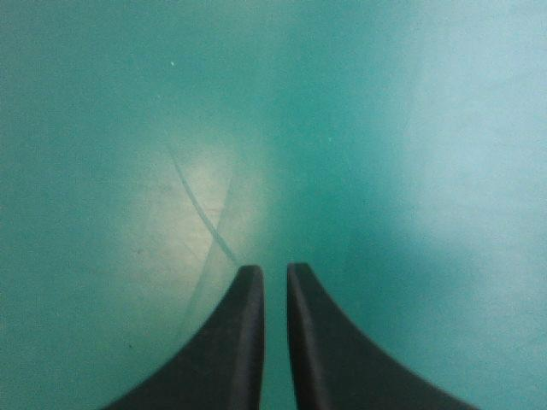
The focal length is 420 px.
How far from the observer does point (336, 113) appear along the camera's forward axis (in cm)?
17.4

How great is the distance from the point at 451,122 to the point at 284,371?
0.405 ft

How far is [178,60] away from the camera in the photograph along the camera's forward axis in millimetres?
191

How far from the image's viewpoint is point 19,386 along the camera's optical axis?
0.711 ft

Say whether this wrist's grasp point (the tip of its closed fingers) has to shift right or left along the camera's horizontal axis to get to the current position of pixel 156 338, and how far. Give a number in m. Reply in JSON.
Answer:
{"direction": "left", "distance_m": 0.054}

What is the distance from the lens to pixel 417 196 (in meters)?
0.17

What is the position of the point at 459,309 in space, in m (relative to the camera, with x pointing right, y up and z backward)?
(0.073, -0.049, -0.164)

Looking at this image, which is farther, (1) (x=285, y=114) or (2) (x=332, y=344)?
(1) (x=285, y=114)

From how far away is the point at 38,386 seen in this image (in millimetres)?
214

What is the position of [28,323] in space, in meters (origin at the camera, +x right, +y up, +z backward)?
(-0.122, -0.070, -0.215)

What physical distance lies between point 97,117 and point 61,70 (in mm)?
31

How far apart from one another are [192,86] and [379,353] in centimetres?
14.7

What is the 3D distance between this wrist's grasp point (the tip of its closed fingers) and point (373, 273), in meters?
0.07

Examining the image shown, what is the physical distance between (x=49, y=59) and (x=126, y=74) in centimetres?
4.3

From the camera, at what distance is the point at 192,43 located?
18.9 cm

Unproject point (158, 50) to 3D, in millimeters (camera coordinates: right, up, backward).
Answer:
(-51, 61, -193)

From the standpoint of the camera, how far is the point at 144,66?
19.5cm

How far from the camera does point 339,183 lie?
0.571 ft

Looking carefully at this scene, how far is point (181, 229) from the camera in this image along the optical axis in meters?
0.19

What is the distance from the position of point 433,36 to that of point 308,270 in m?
0.11

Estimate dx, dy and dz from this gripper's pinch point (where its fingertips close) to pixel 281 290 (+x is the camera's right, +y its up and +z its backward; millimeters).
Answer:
(3, -14, -61)

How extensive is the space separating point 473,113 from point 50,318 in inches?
8.43

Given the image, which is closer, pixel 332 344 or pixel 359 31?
pixel 332 344

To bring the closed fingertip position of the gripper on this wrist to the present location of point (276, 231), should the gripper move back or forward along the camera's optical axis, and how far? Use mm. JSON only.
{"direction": "forward", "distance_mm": 61}
